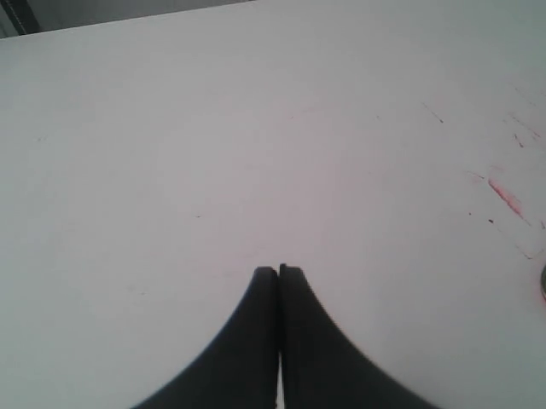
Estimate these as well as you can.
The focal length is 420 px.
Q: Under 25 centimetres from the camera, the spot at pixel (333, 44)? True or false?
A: false
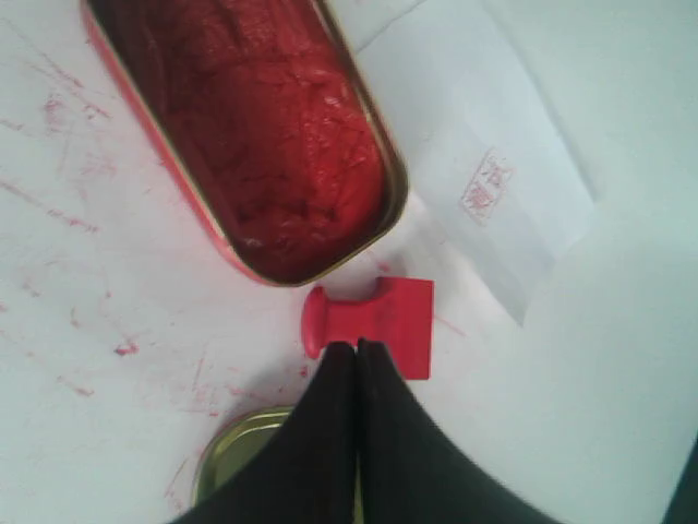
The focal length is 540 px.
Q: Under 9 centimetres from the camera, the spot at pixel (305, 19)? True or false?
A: false
